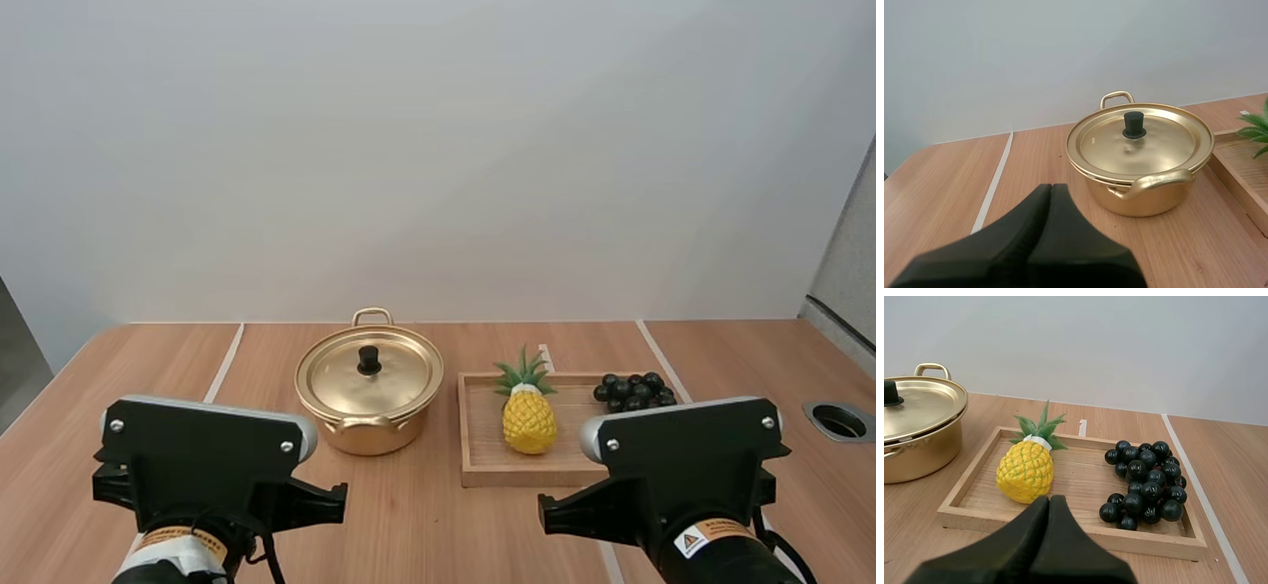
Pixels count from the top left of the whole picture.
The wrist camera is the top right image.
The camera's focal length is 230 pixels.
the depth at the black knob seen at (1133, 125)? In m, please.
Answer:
I'd say 0.269 meters.
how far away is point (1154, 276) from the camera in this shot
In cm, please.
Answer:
Estimated at 21.6 centimeters.
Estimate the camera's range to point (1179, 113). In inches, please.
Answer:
Maybe 12.4 inches.
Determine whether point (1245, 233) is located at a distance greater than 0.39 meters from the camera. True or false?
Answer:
False
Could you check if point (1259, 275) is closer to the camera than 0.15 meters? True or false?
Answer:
False
